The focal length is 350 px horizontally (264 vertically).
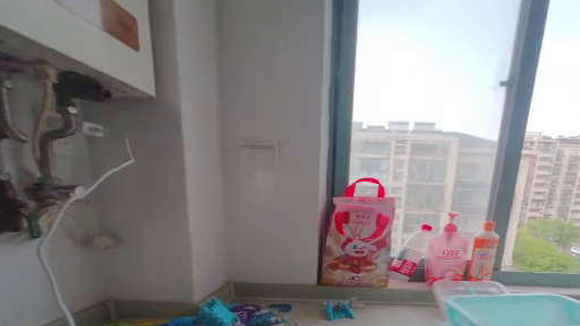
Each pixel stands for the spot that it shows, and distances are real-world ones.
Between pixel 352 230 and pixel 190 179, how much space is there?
1.153 feet

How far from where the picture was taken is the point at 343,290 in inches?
30.30

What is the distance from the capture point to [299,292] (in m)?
0.80

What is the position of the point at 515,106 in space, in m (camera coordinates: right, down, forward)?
(0.548, -0.190, 0.858)

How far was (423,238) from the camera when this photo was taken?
860mm

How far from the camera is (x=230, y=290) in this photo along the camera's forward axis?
834mm

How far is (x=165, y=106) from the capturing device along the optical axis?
71.9cm

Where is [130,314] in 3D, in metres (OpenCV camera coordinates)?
(-0.331, 0.398, 0.705)

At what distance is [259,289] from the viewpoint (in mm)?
829

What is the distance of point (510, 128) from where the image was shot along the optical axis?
855 mm

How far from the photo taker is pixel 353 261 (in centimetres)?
76.8

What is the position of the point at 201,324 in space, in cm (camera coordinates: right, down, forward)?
(-16.7, 37.2, 59.0)

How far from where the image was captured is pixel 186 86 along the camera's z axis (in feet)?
2.41
